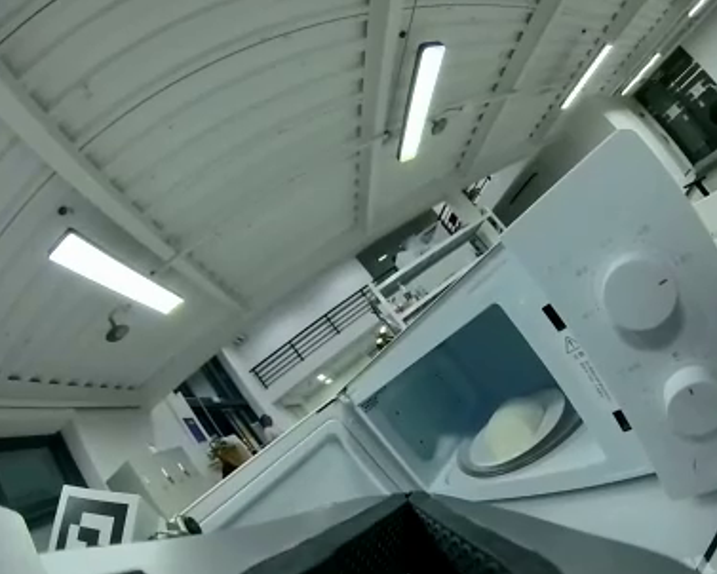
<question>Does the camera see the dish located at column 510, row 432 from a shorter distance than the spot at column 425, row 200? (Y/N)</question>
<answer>Y</answer>
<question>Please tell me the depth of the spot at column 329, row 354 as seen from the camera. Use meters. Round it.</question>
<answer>3.79 meters</answer>
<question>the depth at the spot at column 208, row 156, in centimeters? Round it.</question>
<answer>191 centimeters</answer>
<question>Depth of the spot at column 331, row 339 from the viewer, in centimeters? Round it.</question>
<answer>385 centimeters</answer>
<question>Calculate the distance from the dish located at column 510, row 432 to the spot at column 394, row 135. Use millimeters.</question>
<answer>2943 millimeters</answer>
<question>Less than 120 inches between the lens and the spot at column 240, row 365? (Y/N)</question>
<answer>N</answer>
